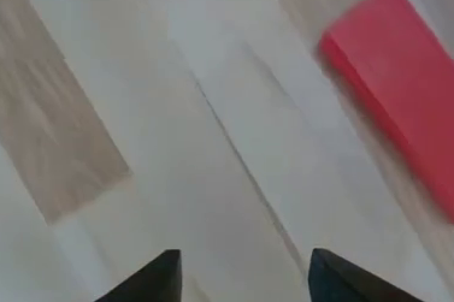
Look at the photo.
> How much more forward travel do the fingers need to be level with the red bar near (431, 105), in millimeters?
Along the gripper's pointing direction, the red bar near (431, 105) lies ahead of the fingertips by 45 mm.
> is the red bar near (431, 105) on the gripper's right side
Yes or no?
Yes.
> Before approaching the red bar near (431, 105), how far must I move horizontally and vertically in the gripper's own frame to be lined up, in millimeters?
To center the red bar near (431, 105) on the tool axis, the gripper moves 68 mm to the right and 40 mm up.
